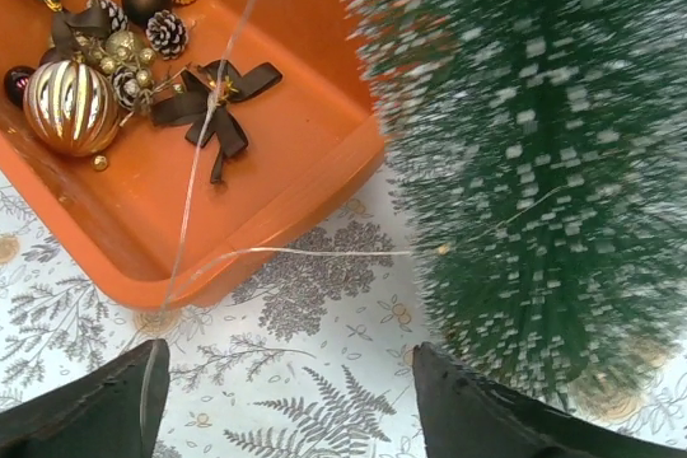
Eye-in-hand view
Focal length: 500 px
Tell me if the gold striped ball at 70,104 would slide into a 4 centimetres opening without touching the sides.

No

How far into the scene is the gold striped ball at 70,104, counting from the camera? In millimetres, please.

389 millimetres

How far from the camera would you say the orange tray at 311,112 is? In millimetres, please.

435 millimetres

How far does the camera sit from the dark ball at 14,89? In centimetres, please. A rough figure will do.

45 centimetres

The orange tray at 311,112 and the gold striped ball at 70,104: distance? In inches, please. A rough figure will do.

8 inches

